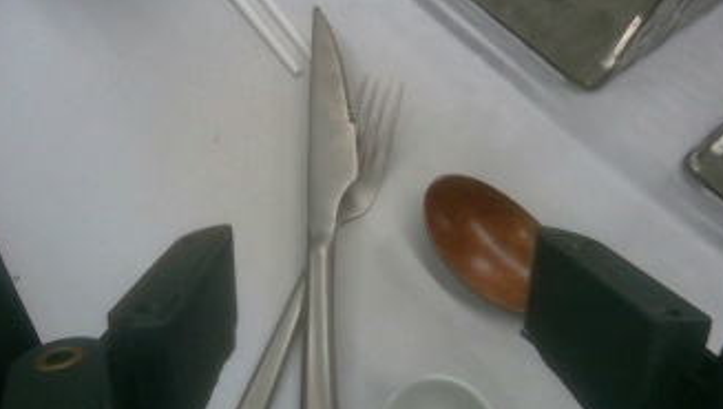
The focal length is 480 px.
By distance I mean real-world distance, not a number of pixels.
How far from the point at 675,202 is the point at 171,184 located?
22.2 cm

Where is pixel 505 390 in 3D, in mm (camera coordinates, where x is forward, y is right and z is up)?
(177, 53, -69)

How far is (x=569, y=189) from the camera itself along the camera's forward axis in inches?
8.57

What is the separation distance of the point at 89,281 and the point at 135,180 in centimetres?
4.9

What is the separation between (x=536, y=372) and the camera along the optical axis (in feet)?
0.591

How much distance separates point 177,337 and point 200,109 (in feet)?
0.600

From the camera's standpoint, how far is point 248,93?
237mm

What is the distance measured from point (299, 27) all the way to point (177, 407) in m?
0.227

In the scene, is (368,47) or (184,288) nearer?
(184,288)

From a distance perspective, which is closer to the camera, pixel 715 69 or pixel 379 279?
pixel 379 279

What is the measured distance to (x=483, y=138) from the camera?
0.229 meters

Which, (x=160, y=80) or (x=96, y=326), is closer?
(x=96, y=326)

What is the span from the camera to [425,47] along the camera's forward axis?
254 millimetres

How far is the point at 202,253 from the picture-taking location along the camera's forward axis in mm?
87

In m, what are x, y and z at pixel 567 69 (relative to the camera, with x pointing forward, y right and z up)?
(0.241, 0.099, 0.065)

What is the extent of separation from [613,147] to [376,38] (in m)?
0.127

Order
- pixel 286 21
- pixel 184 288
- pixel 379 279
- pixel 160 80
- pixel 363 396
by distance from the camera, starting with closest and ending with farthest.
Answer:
pixel 184 288, pixel 363 396, pixel 379 279, pixel 160 80, pixel 286 21

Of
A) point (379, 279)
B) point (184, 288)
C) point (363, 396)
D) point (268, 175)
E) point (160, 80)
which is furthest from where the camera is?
point (160, 80)

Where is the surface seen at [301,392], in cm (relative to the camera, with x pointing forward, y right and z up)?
(16.9, -2.2, -6.7)

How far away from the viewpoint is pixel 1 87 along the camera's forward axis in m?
0.234

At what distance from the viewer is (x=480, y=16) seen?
264 mm

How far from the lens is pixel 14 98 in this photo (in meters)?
0.231

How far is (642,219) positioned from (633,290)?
0.520ft
